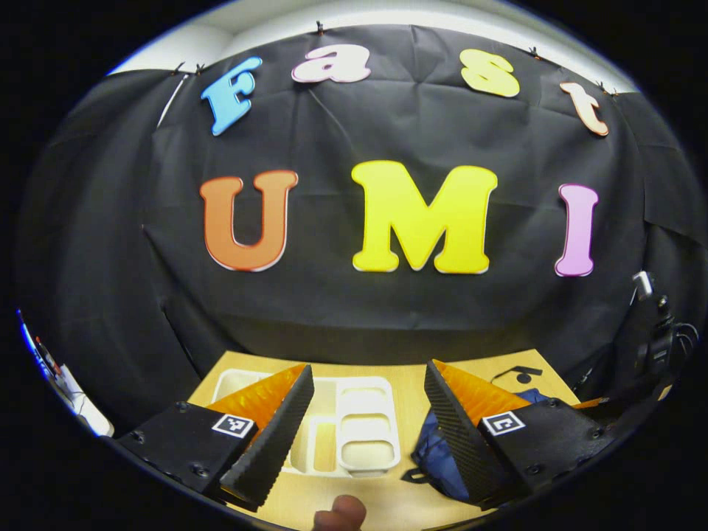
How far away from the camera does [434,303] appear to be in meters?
0.512

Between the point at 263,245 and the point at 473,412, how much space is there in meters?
0.547

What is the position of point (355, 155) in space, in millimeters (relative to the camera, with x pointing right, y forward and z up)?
(-2, 436, 259)

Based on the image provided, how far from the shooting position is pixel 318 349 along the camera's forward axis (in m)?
0.612

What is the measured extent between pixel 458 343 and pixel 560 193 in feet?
1.707

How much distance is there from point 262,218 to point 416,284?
394mm

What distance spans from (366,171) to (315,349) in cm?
53.1

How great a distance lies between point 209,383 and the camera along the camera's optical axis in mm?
489

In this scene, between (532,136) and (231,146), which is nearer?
(532,136)

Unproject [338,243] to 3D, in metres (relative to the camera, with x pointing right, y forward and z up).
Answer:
(-0.035, 0.500, 0.055)

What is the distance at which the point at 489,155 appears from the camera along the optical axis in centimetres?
38.6

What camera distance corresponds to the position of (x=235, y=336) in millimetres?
640

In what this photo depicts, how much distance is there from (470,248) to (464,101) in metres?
0.396

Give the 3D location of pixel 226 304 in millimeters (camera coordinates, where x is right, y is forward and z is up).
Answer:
(-373, 601, -128)

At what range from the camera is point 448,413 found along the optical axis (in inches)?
3.18

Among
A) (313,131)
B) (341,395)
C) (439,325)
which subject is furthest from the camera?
(439,325)

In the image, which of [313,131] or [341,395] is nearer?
[341,395]

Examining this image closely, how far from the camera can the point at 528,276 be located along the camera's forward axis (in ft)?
1.459

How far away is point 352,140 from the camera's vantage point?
0.429 m

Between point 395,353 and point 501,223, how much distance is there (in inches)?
18.21

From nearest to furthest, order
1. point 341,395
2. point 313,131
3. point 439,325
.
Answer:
1. point 341,395
2. point 313,131
3. point 439,325

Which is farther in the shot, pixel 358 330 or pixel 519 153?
pixel 358 330

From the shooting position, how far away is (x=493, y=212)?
0.424m
